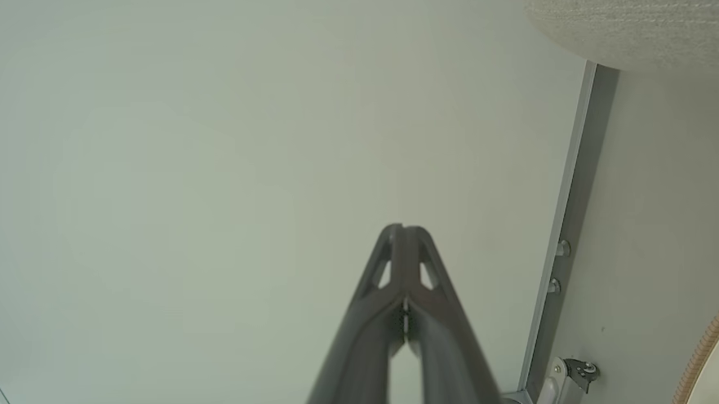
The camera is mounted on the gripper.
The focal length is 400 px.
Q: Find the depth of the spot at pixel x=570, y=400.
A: Depth: 0.837 m.
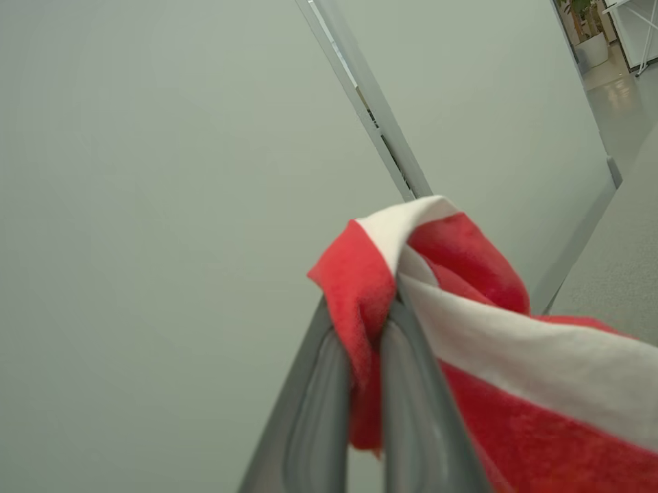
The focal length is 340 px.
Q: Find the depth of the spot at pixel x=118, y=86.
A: Depth: 0.508 m.
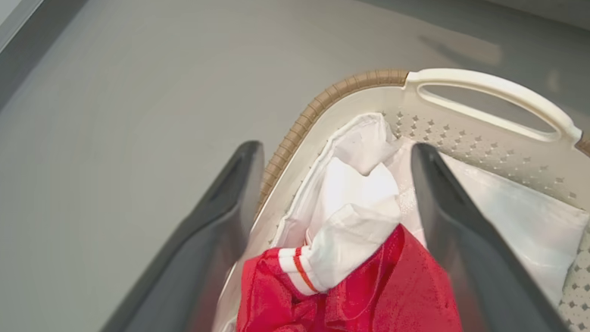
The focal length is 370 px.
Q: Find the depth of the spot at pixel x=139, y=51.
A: Depth: 0.543 m.
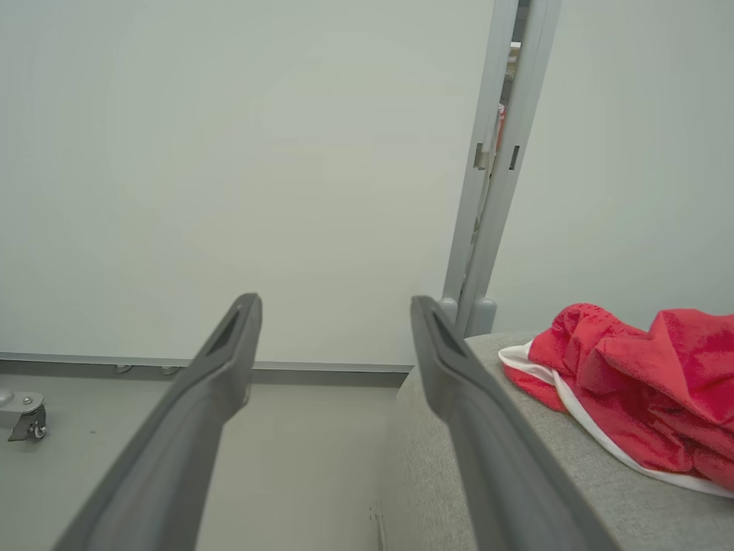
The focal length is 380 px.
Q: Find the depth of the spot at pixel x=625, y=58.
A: Depth: 0.564 m.
